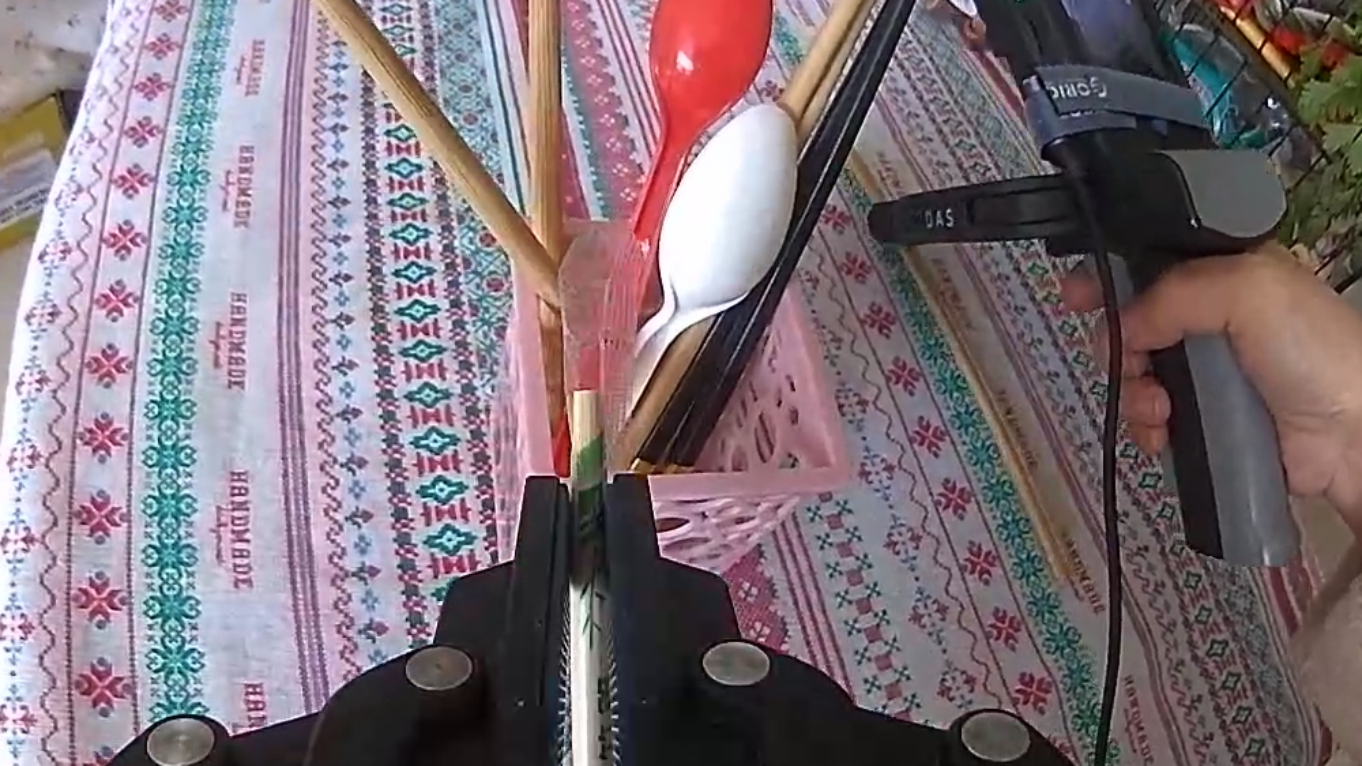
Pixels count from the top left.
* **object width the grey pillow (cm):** Not in this picture.
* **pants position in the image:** No pants in view.
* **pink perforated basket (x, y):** (751, 446)
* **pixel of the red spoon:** (706, 44)
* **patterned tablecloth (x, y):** (288, 241)
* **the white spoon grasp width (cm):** 2.8
